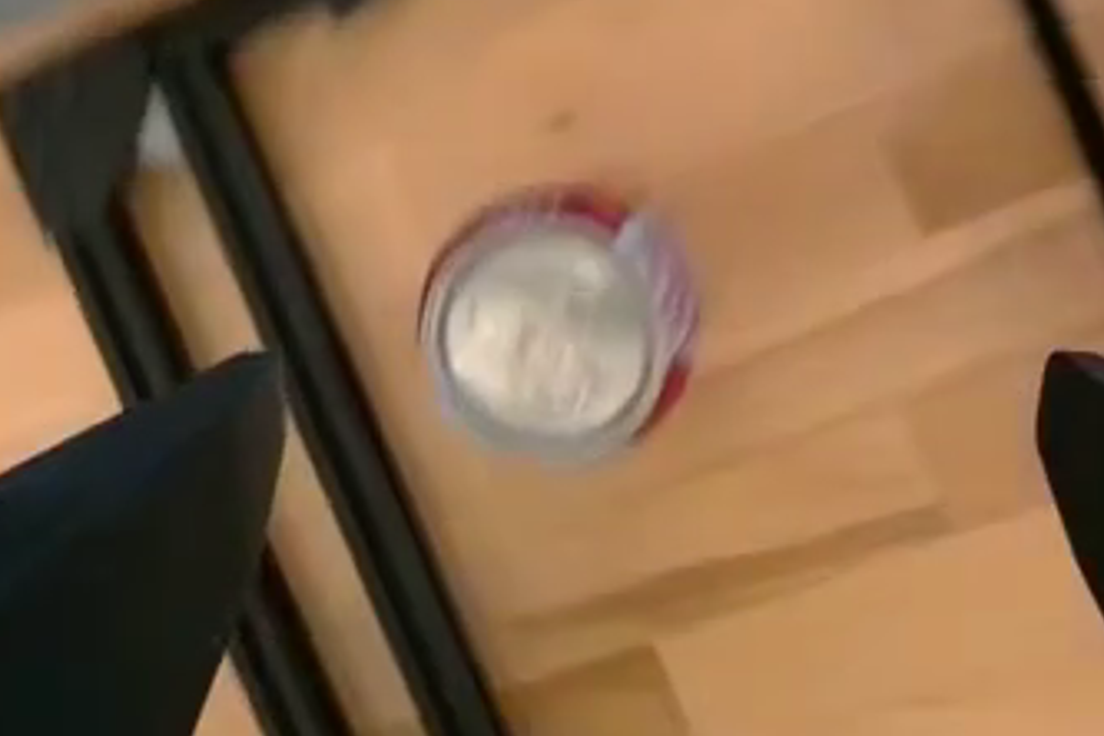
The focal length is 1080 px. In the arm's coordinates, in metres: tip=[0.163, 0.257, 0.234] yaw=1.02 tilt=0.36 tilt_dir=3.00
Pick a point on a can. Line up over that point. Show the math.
Can: at (558, 293)
Spot straight below the gripper: (684, 284)
Gap right in the image ≈ -0.026 m
Gap up in the image ≈ -0.002 m
Image right, in the arm's axes = (cos(yaw), sin(yaw)) = (cos(1.02), sin(1.02)) = (0.523, 0.852)
Image up, in the arm's axes = (-sin(yaw), cos(yaw)) = (-0.852, 0.523)
Move = gap right × image right + gap up × image up = -0.026 × (0.523, 0.852) + (-0.002) × (-0.852, 0.523) = (-0.012, -0.023) m
New position = tip + move = (0.163, 0.257) + (-0.012, -0.023) = (0.151, 0.234) m
Length of the move = √((-0.012)² + (-0.023)²) = 0.026 m
Lined up to begin with (within 0.02 m)? 0.026 ≥ 0.02, so no
